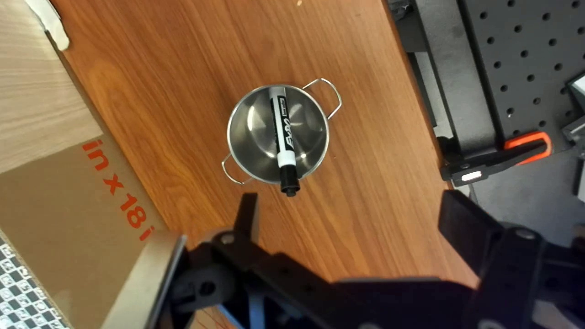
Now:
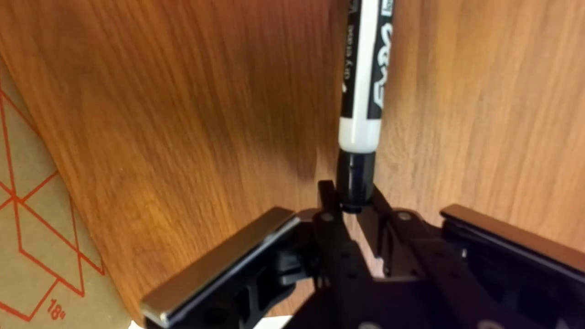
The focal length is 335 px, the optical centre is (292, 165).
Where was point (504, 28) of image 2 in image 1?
[350, 207]
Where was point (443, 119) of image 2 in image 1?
[345, 241]
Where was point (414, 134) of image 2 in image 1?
[336, 250]
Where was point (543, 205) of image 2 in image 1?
[414, 267]
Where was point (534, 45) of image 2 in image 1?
[366, 209]
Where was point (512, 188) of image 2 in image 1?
[393, 262]
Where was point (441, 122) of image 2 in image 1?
[345, 243]
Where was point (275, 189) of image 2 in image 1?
hidden
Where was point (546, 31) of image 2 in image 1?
[367, 204]
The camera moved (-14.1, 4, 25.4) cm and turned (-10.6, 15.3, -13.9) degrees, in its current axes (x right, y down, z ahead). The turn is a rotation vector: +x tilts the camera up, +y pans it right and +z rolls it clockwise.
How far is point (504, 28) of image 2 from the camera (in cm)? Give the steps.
Same point in image 1: (350, 207)
Lens distortion: small
Without the rotation = (350, 207) rotated by (10.6, -15.3, 13.9) degrees = (256, 147)
Shift in x = 256 - 504 = -248 px
Pixels from centre = 256 - 292 = -36 px
Depth = (focal length * move right - pixels from centre * move ahead) / shift = (335 * (-14.1) - (-36) * 25.4) / (-248) = (-4723.5 - (-914.4)) / (-248) = -3809.1 / (-248) = 15.4 cm
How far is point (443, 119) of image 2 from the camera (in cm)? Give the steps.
Same point in image 1: (345, 241)
Lens distortion: small
Without the rotation = (345, 241) rotated by (10.6, -15.3, 13.9) degrees = (243, 177)
Shift in x = 243 - 443 = -200 px
Pixels from centre = 243 - 292 = -49 px
Depth = (focal length * move right - pixels from centre * move ahead) / shift = (335 * (-14.1) - (-49) * 25.4) / (-200) = (-4723.5 - (-1244.6)) / (-200) = -3478.9 / (-200) = 17.4 cm
